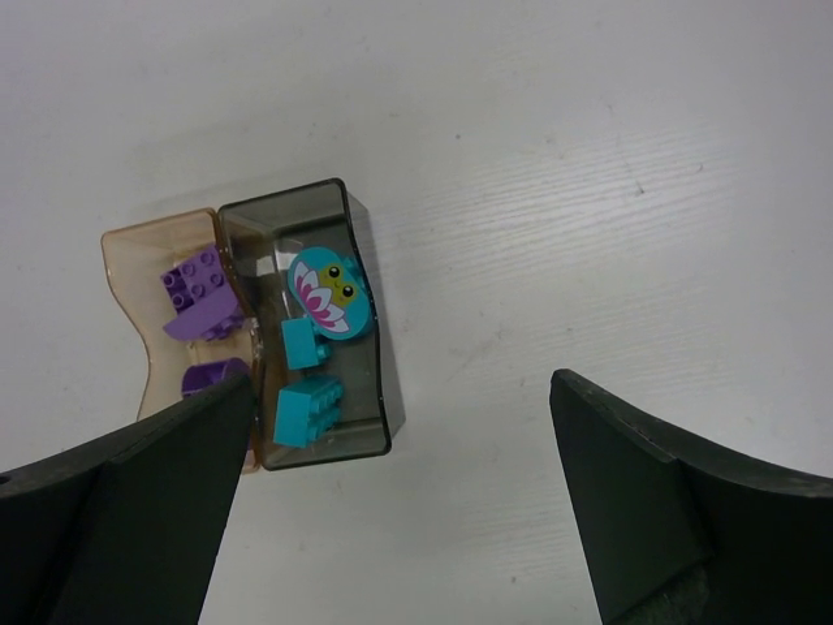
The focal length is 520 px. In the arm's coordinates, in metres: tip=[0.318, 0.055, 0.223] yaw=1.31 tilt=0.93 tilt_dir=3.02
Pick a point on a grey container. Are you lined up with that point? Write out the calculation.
Grey container: at (297, 206)
Spot straight below the gripper: (464, 356)
Gap right in the picture: about -0.101 m
Gap up in the picture: about 0.097 m
Picture right, in the arm's axes = (cos(yaw), sin(yaw)) = (cos(1.31), sin(1.31)) = (0.258, 0.966)
Picture up, in the arm's axes = (-sin(yaw), cos(yaw)) = (-0.966, 0.258)
Move = gap right * picture right + gap up * picture up = -0.101 * (0.258, 0.966) + 0.097 * (-0.966, 0.258) = (-0.120, -0.073) m
New position = tip + move = (0.318, 0.055) + (-0.120, -0.073) = (0.198, -0.018) m
Distance to move = sqrt((-0.120)^2 + (-0.073)^2) = 0.140 m
Lined up (within 0.02 m)? 0.140 >= 0.02, so no
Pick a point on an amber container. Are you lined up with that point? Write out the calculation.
Amber container: at (128, 261)
Spot straight below the gripper: (464, 356)
Gap right in the picture: about -0.218 m
Gap up in the picture: about 0.066 m
Picture right, in the arm's axes = (cos(yaw), sin(yaw)) = (cos(1.31), sin(1.31)) = (0.258, 0.966)
Picture up, in the arm's axes = (-sin(yaw), cos(yaw)) = (-0.966, 0.258)
Move = gap right * picture right + gap up * picture up = -0.218 * (0.258, 0.966) + 0.066 * (-0.966, 0.258) = (-0.120, -0.194) m
New position = tip + move = (0.318, 0.055) + (-0.120, -0.194) = (0.198, -0.139) m
Distance to move = sqrt((-0.120)^2 + (-0.194)^2) = 0.228 m
Lined up (within 0.02 m)? 0.228 >= 0.02, so no
